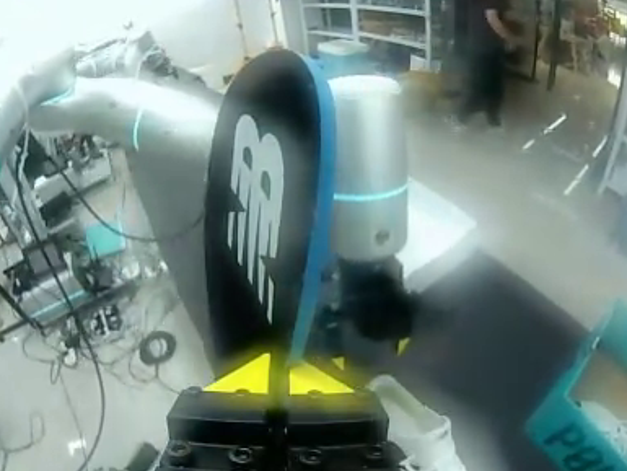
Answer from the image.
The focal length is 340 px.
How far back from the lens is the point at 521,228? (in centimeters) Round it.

Approximately 197 cm.

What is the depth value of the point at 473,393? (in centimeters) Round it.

56 cm.

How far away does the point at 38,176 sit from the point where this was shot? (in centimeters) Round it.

247 cm from the camera.

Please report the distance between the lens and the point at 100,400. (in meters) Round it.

1.30 m from the camera.

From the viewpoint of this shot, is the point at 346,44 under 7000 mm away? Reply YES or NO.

YES

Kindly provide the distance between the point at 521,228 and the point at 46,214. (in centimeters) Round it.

My estimate is 318 cm.

